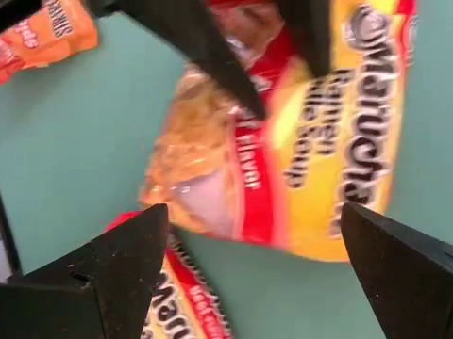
Q1. If the end effector travels 7 centimetres straight along where it's pointed, does it stop short of the orange-red Maruchan noodle packet near (255,179)?
A1. No.

Q2. In the left-right direction, how far is the orange-red Maruchan noodle packet near (255,179) from the fingers (cm)?
A2. 0.1 left

